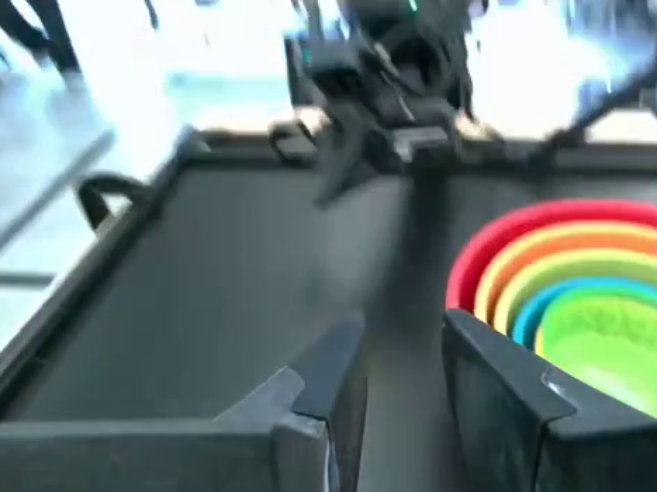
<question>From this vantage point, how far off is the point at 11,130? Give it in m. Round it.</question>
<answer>3.2 metres</answer>
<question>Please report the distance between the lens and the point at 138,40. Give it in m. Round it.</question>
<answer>3.8 metres</answer>
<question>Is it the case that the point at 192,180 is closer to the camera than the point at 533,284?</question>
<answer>nope</answer>
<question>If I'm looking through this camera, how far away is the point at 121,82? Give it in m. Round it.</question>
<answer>3.8 metres</answer>
